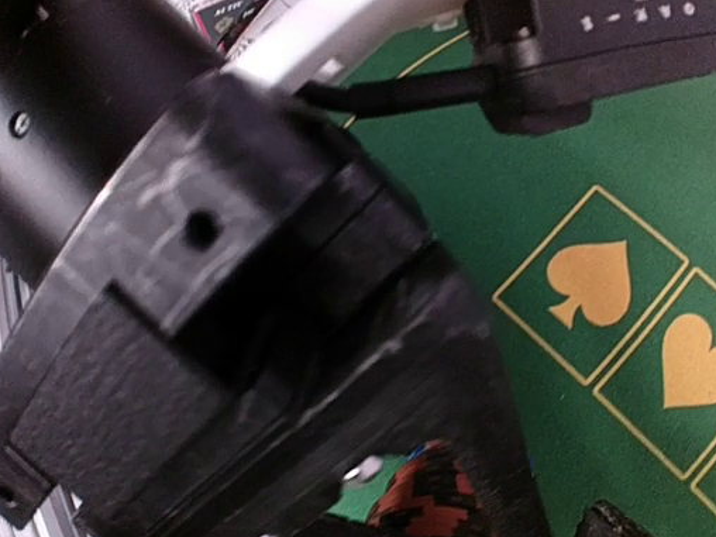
- Between the surface at column 527, row 375 and the surface at column 668, row 285, what's the distance (centimeters)?
- 5.6 centimeters
- Which one is more distant from the lens: the surface at column 527, row 375 or the surface at column 119, row 369?
- the surface at column 527, row 375
- Judging by depth only, is the surface at column 136, row 264 nearer to the viewer than the surface at column 517, row 377? Answer yes or no.
- yes
- Which of these two is further from the camera: the surface at column 333, row 536, the surface at column 625, row 136?
- the surface at column 625, row 136
- From where this photo was taken, how far away is the surface at column 668, row 285 (centimeters)?
- 13.3 centimeters
